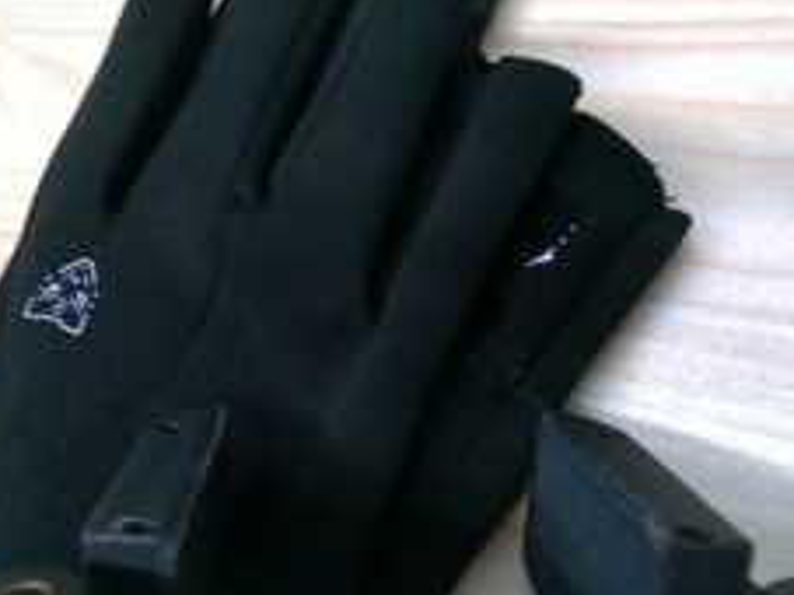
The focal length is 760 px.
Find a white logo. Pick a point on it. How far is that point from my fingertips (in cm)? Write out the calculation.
Where the fingertips would meet: at (363, 453), depth ≈ 11.2 cm
White logo: at (64, 299), depth ≈ 12.5 cm
Ahead = object depth - fingertip depth = 12.5 - 11.2 = 1.3 cm
Right of the fingertips ≈ -4.8 cm
Down from the fingertips ≈ -2.5 cm
Total distance = √(ahead² + right² + down²) = √(1.3² + (-4.8)² + (-2.5)²) = 5.6 cm
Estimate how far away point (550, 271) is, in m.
0.104
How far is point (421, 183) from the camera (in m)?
0.111
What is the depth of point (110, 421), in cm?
11.0
